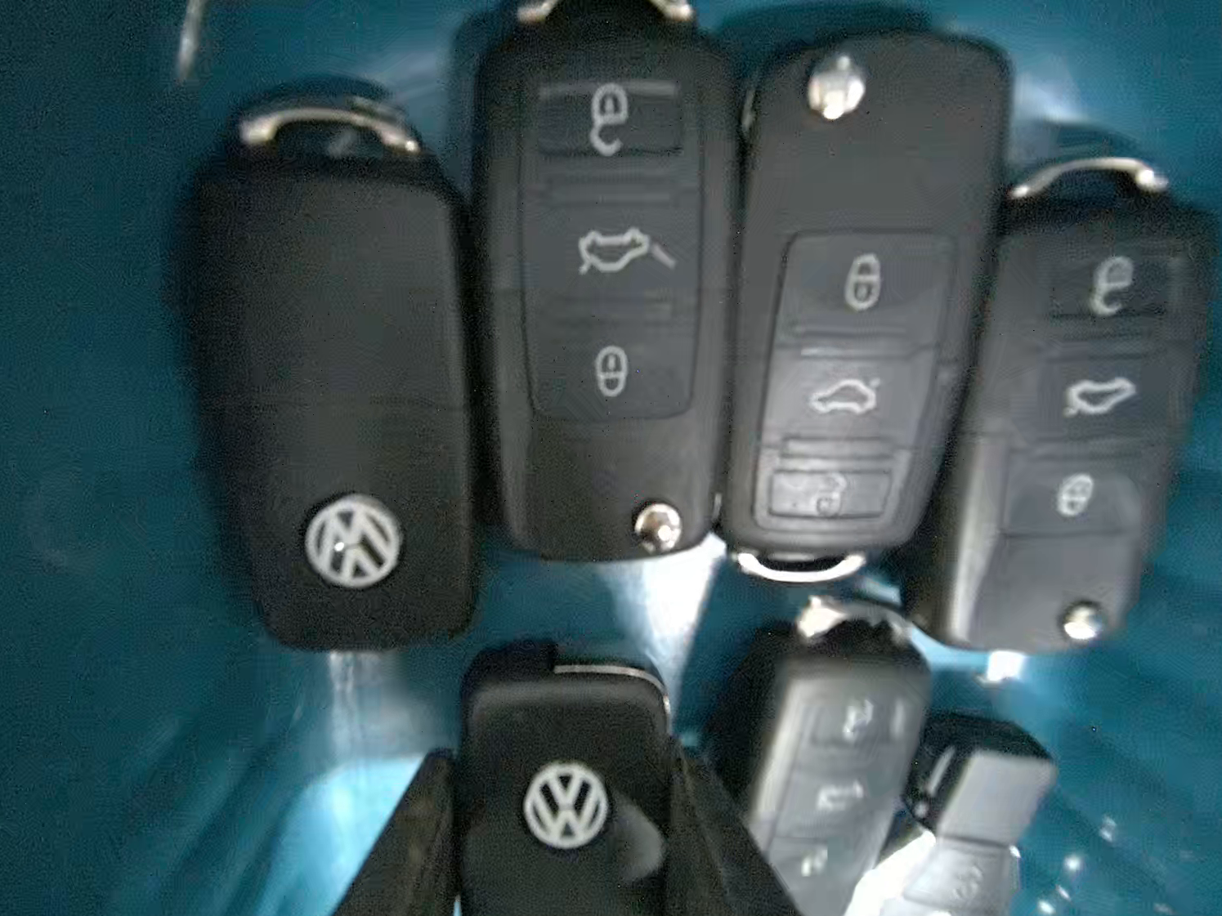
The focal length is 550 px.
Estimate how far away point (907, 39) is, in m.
0.06
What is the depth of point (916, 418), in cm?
7.4
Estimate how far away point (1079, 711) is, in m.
0.10
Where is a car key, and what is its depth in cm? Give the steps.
Position in the image: (565, 815)
Edge pixels: (458, 811), (667, 811)
Size in pixels = 667 - 458 = 209 px
True size ≈ 3.0 cm
Distance = focal length × true size / size in pixels = 550 × 3.0 / 209 = 7.9 cm
